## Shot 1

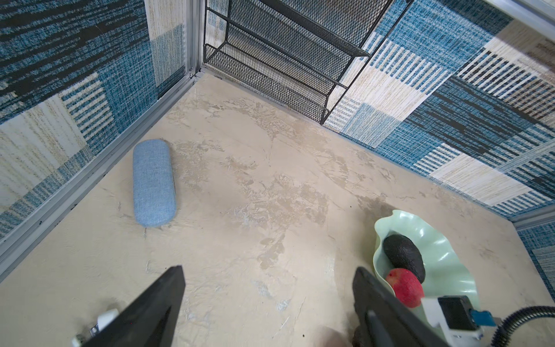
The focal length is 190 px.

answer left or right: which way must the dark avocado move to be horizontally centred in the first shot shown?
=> left
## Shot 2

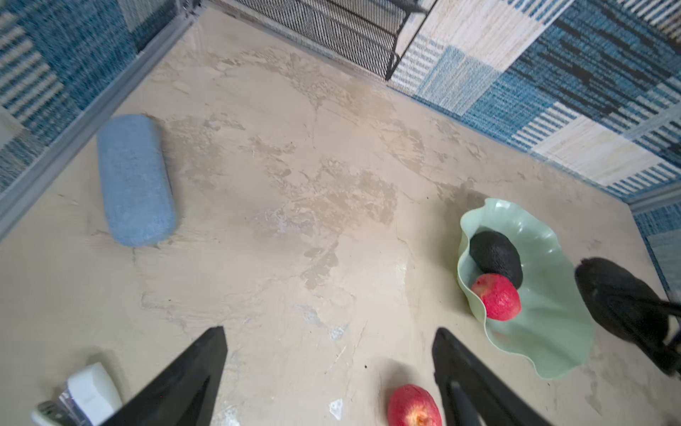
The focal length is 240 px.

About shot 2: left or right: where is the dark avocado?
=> right
